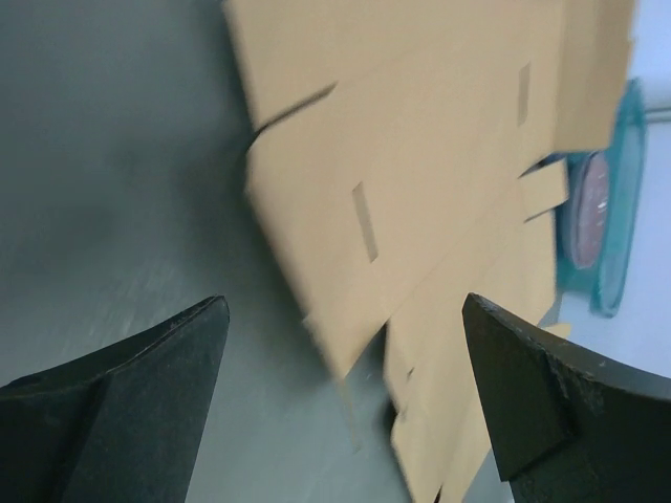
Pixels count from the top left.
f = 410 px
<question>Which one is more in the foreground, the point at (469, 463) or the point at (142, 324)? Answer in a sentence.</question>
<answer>The point at (142, 324) is closest.</answer>
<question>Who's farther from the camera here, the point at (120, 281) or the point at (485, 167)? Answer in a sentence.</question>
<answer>That's the point at (485, 167).</answer>
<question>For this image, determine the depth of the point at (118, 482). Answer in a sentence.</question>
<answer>That's 8.1 centimetres.</answer>
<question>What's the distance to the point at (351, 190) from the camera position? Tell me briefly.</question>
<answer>Around 26.4 centimetres.</answer>
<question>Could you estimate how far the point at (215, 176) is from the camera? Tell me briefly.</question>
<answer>Depth: 20.3 centimetres.</answer>
